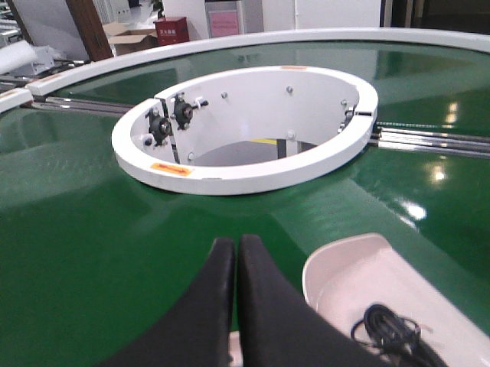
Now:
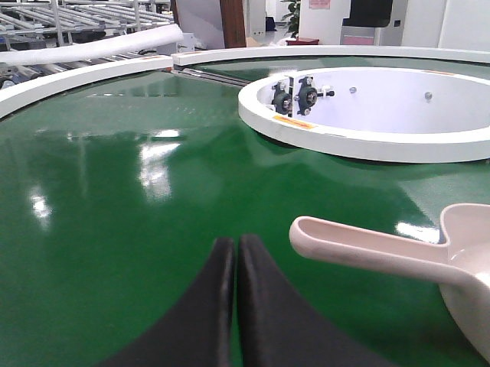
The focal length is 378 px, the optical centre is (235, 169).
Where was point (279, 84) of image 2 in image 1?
[151, 111]
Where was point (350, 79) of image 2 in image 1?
[219, 86]
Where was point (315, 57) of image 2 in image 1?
[183, 57]
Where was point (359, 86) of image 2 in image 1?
[229, 91]
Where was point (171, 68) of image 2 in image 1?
[32, 101]
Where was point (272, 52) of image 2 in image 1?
[138, 58]
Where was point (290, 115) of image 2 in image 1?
[171, 134]
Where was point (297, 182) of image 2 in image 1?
[185, 239]
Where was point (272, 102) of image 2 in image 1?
[149, 130]
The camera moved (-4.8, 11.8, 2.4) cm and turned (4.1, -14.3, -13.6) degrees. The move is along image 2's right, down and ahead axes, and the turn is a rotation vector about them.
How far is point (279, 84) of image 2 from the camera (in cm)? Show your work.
In image 1: (151, 111)
Lens distortion: small
Without the rotation = (151, 111) rotated by (-4.1, 14.3, 13.6) degrees = (258, 133)
Disparity in y = 133 - 84 = 49 px
Pixels from centre = 133 - 169 = -36 px
Depth = (focal length · move down - pixels from centre · move ahead) / disparity = (378 · 11.8 - (-36) · 2.4) / 49 = (4460.4 - (-86.4)) / 49 = 4546.8 / 49 = 92.8 cm
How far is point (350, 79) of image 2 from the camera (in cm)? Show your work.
In image 1: (219, 86)
Lens distortion: small
Without the rotation = (219, 86) rotated by (-4.1, 14.3, 13.6) degrees = (331, 122)
Disparity in y = 122 - 79 = 43 px
Pixels from centre = 122 - 169 = -47 px
Depth = (focal length · move down - pixels from centre · move ahead) / disparity = (378 · 11.8 - (-47) · 2.4) / 43 = (4460.4 - (-112.8)) / 43 = 4573.2 / 43 = 106.4 cm
